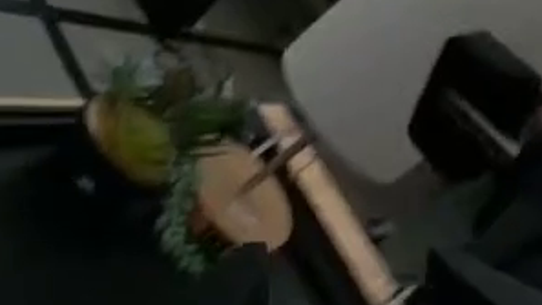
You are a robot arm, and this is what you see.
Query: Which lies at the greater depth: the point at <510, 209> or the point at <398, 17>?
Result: The point at <398, 17>
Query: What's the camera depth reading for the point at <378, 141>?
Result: 49.4 cm
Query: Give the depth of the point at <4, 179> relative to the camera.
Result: 45.4 cm
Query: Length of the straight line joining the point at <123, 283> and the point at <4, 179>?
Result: 12.1 cm
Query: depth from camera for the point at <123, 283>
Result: 47.6 cm
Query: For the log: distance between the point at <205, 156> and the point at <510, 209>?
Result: 41.9 cm
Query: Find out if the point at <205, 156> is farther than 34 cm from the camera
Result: Yes
